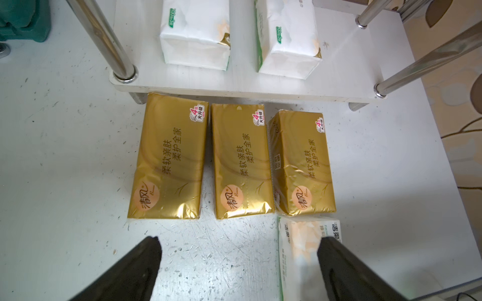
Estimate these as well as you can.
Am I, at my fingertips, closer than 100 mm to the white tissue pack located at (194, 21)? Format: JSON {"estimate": false}
